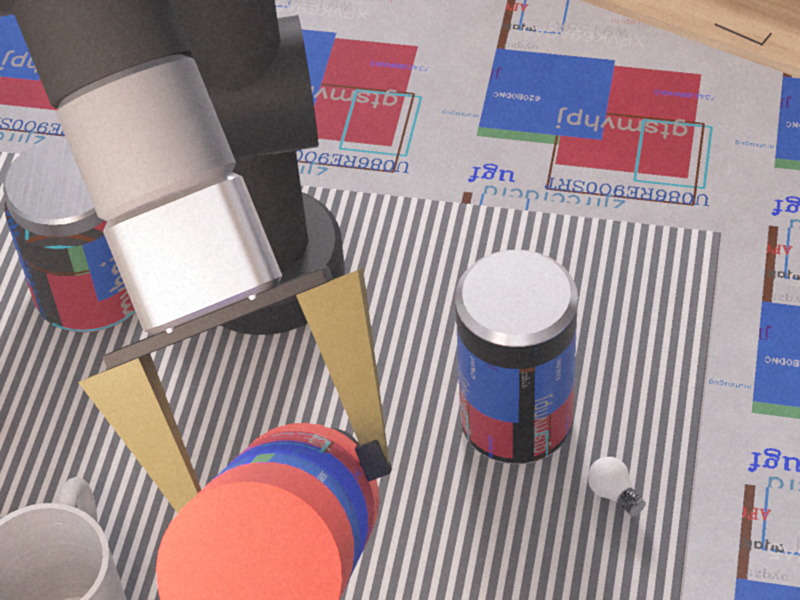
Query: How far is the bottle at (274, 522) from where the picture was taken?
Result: I'd estimate 59.4 cm.
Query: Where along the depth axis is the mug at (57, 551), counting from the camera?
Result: Roughly 99.1 cm from the viewpoint.
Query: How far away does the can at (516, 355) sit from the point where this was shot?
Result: 98.7 cm, roughly.
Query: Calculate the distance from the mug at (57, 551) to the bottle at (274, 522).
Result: roughly 42.6 cm
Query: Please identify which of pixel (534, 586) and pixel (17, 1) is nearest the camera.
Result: Pixel (17, 1) is in front.
